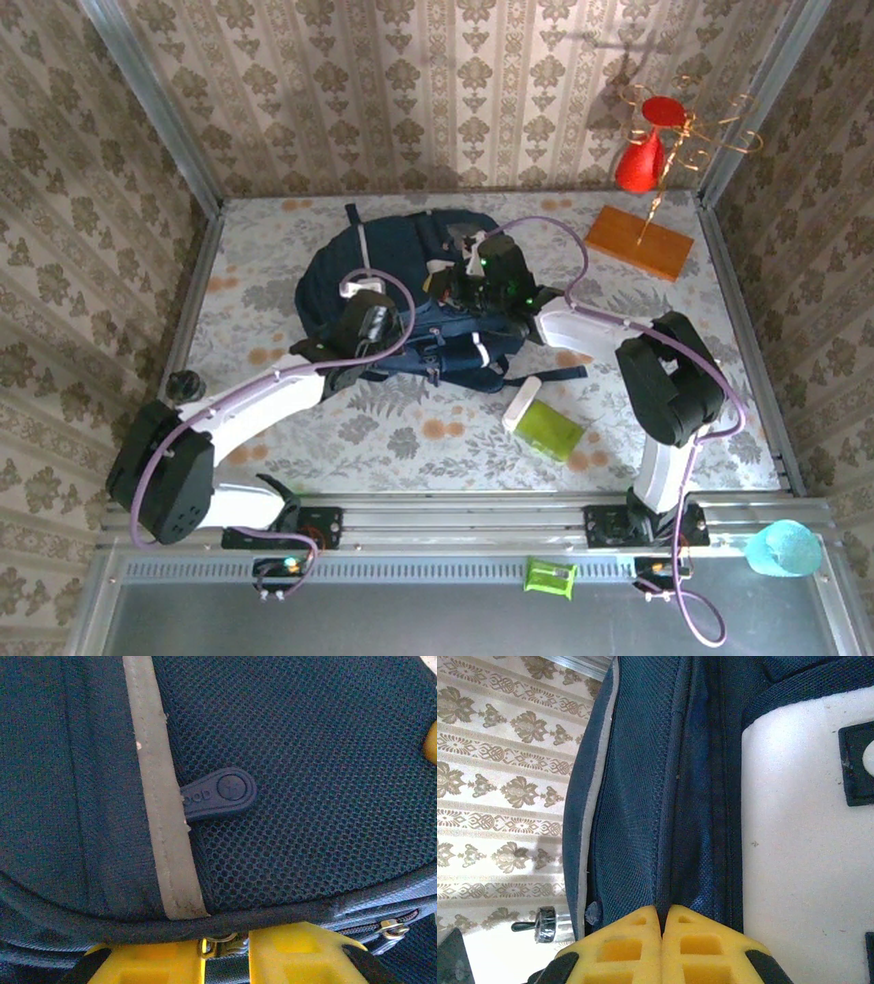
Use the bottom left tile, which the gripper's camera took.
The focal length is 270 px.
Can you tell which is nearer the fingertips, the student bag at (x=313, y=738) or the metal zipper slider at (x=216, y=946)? The answer is the metal zipper slider.
